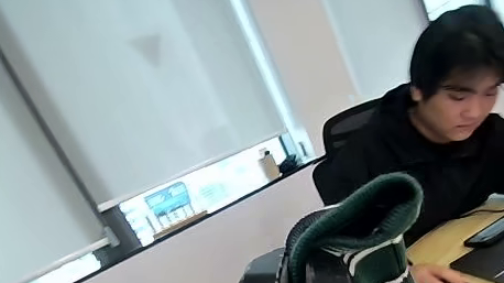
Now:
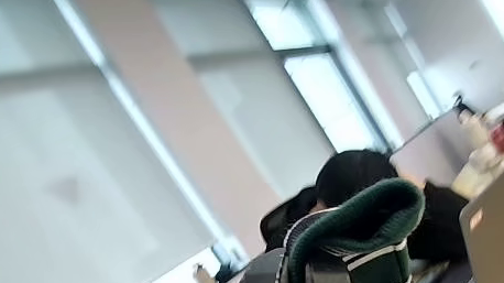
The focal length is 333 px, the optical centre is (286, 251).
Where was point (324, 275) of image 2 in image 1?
on the gripper
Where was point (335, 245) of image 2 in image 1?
on the gripper
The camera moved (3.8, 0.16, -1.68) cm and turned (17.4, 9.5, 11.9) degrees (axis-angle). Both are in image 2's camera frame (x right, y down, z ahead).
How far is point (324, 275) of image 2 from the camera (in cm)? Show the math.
Same point in image 1: it moves with the camera, so can't triangulate
Estimated depth ≈ 7.5 cm
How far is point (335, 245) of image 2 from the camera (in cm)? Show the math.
Same point in image 1: it moves with the camera, so can't triangulate
Estimated depth ≈ 8.5 cm
